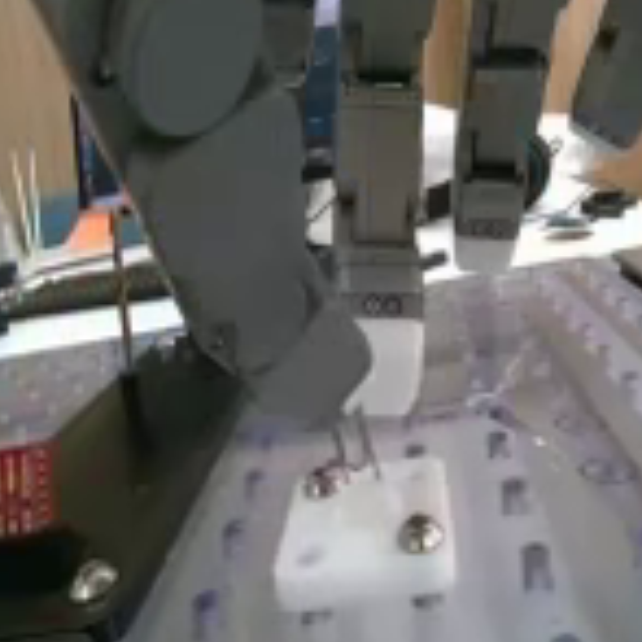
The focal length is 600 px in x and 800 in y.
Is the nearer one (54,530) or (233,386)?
(54,530)

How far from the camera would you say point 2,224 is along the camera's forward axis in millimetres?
1149

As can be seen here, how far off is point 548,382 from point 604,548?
0.083 meters

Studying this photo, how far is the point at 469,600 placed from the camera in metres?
0.125

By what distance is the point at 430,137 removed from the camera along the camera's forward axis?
1.001 m

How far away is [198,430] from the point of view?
21.3cm

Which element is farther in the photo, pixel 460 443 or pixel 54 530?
pixel 460 443

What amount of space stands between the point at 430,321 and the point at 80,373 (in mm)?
187

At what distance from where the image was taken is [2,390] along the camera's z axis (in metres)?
0.333

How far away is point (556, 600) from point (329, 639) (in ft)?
0.152

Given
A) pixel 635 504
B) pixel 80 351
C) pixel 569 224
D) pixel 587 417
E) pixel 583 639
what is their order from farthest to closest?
pixel 569 224
pixel 80 351
pixel 587 417
pixel 635 504
pixel 583 639

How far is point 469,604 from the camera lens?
0.123 m

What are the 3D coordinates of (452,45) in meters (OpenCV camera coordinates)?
(0.557, -0.885, 2.462)

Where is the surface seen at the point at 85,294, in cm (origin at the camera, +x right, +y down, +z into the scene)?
(-33.3, -3.0, 88.6)

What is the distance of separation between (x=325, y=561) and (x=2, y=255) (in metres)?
1.183

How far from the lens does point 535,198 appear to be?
88.8 centimetres

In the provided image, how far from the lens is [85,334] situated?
74.1 centimetres

